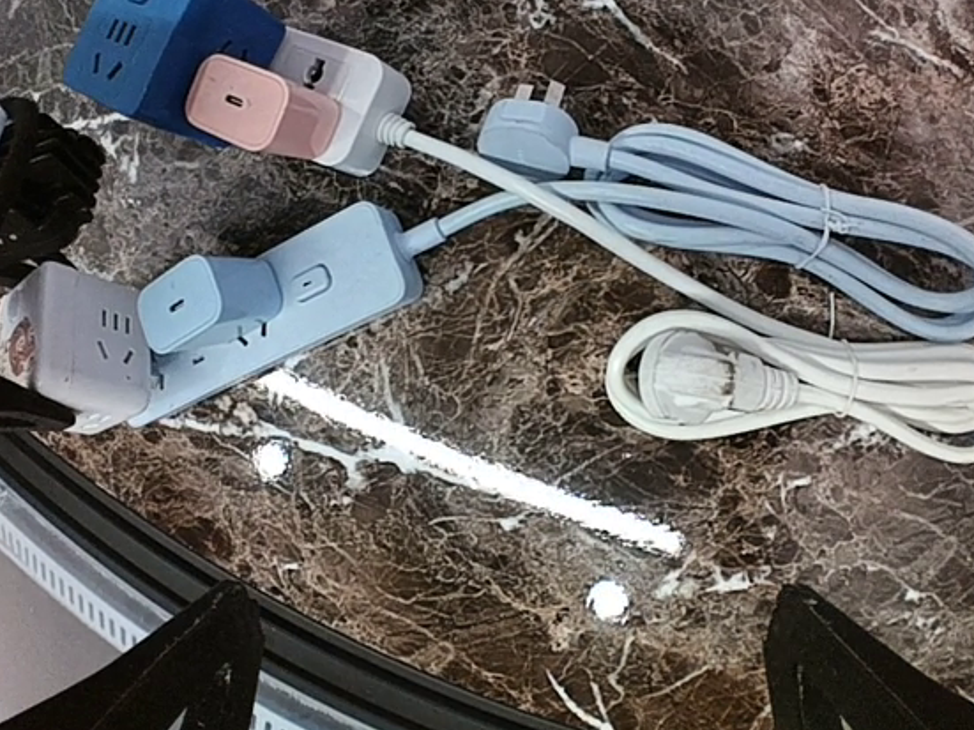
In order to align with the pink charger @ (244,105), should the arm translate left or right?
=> Left, I think.
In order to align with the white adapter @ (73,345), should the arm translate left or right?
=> Left, I think.
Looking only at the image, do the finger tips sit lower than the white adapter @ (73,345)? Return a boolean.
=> True.
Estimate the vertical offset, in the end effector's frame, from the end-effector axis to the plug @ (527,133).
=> The gripper's vertical error to the plug @ (527,133), expressed in its own frame, is 0.06 m up.
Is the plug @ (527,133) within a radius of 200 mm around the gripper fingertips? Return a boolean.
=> True
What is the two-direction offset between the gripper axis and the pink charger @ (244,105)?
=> Move the gripper 0.09 m left and 0.07 m up.
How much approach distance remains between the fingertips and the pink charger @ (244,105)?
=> It's 0.13 m.
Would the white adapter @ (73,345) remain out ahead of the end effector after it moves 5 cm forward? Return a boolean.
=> True
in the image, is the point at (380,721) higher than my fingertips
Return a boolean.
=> False.
